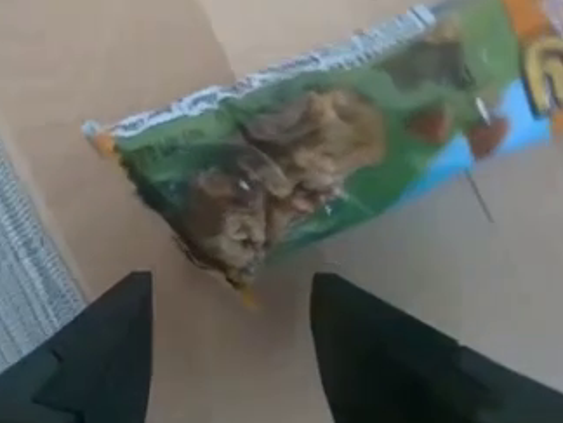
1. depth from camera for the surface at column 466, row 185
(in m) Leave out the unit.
0.114
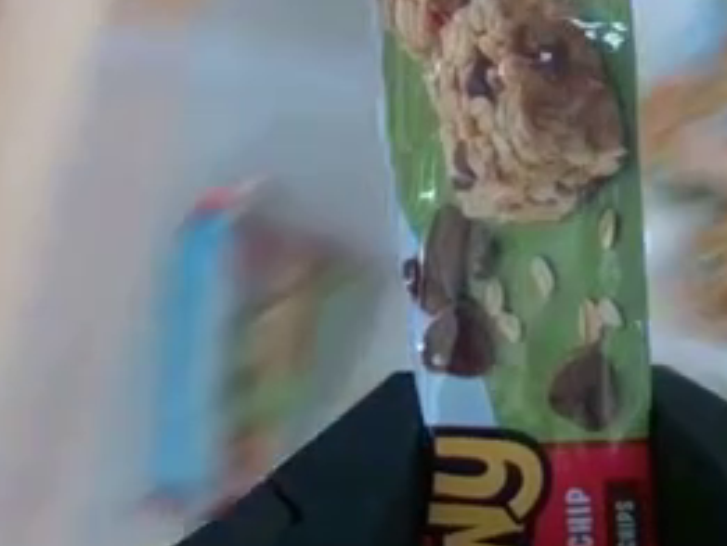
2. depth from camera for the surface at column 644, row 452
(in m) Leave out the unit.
0.088
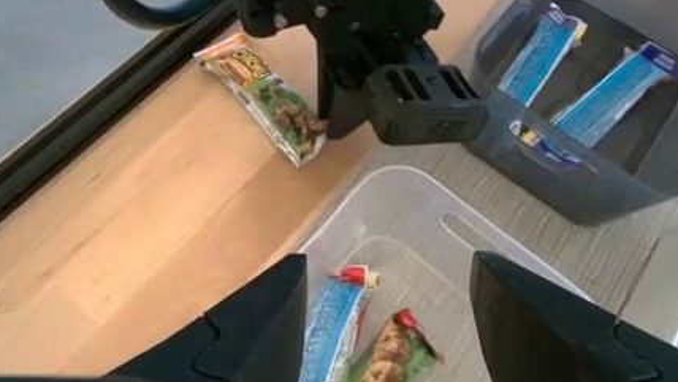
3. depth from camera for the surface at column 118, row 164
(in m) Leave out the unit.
0.339
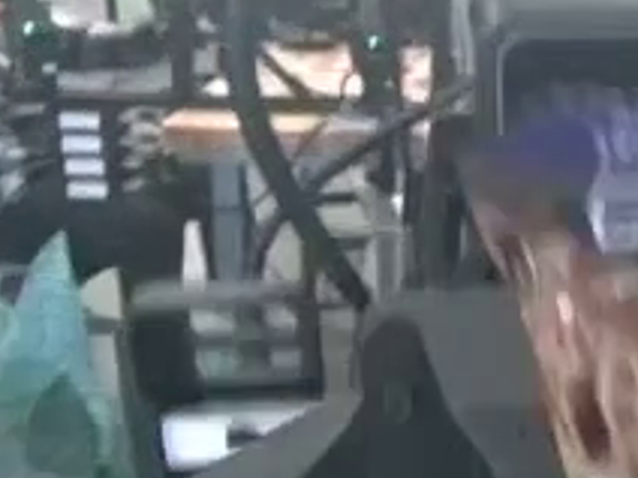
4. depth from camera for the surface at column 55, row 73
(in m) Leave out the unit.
2.034
